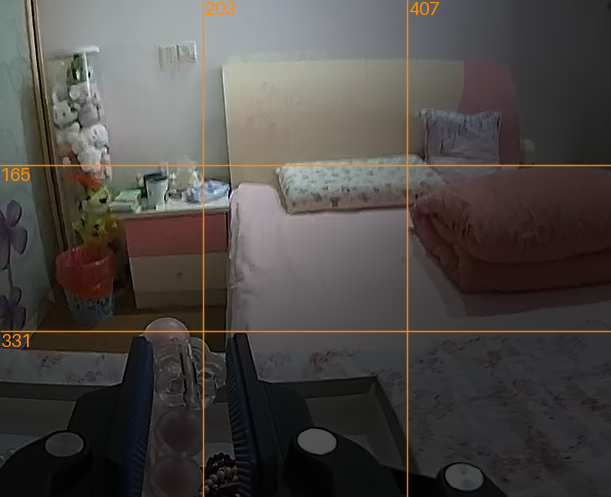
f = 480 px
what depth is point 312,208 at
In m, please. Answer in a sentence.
Seen from the camera, point 312,208 lies at a depth of 1.85 m.
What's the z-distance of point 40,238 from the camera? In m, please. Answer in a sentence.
Point 40,238 lies at roughly 1.97 m from the camera.
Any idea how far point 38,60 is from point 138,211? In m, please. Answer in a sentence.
In the real scene, point 38,60 and point 138,211 are separated by 0.92 m, point to point.
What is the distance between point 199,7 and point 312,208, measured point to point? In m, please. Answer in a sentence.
The direct distance between point 199,7 and point 312,208 works out to 1.08 m.
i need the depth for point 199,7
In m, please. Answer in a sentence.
Point 199,7 lies at roughly 2.00 m from the camera.
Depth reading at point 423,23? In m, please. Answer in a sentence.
In this image, the depth of point 423,23 is roughly 2.16 m.
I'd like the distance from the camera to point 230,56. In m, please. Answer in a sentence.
The depth at point 230,56 is 2.10 m.
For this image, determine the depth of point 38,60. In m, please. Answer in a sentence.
Seen from the camera, point 38,60 lies at a depth of 1.91 m.
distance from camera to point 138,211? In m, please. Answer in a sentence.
The image puts point 138,211 at a depth of 1.93 m.
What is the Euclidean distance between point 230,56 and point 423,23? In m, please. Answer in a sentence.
Point 230,56 and point 423,23 sit about 0.97 m from each other.
